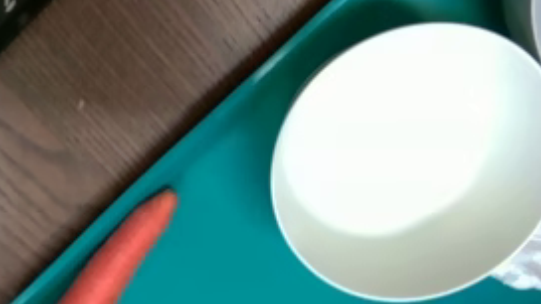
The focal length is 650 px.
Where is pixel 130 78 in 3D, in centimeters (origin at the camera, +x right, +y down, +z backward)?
(-6.5, -3.4, -29.4)

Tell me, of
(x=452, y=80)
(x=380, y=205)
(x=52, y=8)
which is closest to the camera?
(x=52, y=8)

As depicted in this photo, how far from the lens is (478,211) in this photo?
0.31 meters

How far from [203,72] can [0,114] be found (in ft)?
0.32

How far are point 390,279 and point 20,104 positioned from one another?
0.19 metres

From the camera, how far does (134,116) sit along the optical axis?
300 millimetres

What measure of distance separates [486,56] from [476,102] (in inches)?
1.14

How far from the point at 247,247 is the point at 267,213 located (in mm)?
21

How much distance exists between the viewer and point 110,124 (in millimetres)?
299

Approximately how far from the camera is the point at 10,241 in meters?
0.31

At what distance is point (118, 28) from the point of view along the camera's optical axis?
286 mm

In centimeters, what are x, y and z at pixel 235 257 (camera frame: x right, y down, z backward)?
(-1.8, 5.3, -32.8)

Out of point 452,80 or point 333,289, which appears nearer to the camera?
point 452,80

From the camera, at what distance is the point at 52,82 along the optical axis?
28.8 centimetres

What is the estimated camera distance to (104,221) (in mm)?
297

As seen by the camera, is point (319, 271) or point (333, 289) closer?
point (319, 271)

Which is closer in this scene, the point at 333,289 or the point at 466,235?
the point at 466,235

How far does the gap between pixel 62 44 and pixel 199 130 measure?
0.07 m

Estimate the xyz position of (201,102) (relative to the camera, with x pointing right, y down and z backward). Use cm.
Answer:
(-3.3, -2.3, -30.4)

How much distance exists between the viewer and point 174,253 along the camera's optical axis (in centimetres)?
32.1

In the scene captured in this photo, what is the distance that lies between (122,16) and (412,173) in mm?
153

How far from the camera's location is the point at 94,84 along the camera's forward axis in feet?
0.96

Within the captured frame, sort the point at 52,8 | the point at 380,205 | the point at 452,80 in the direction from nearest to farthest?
the point at 52,8 → the point at 452,80 → the point at 380,205
